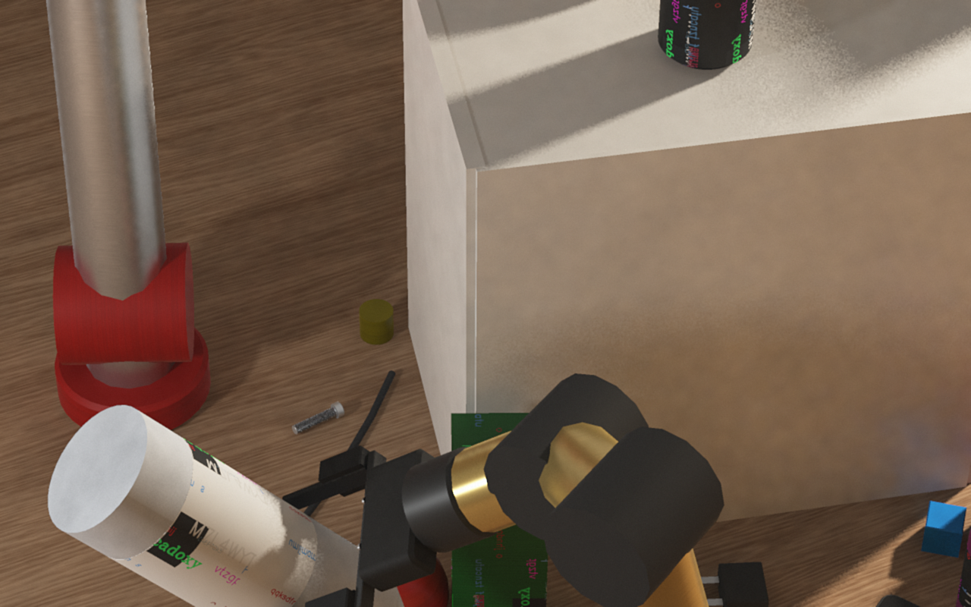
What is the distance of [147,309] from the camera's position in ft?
6.84

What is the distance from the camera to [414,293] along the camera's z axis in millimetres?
2177

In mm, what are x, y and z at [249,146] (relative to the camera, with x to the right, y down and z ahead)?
(-212, -141, 2421)

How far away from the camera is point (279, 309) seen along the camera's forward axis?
2.26 m

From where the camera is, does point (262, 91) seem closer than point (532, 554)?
No

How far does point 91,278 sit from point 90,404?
112mm

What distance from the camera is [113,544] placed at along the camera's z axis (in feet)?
5.47

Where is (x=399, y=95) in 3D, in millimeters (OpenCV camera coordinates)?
(-79, -191, 2476)

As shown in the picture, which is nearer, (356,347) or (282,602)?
(282,602)

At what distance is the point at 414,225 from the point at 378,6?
0.51 meters

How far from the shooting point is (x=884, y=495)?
2.11m

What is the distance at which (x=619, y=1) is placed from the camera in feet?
6.37

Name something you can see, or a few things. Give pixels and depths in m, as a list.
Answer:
- cylinder [376, 322]: 2.216 m
- block [944, 529]: 2.048 m

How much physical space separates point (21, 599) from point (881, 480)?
66.6 cm

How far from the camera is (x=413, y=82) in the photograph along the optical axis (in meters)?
2.02

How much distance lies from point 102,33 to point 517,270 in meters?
0.35

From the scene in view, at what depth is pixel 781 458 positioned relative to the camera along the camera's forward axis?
205.5cm

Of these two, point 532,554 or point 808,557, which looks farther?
point 808,557
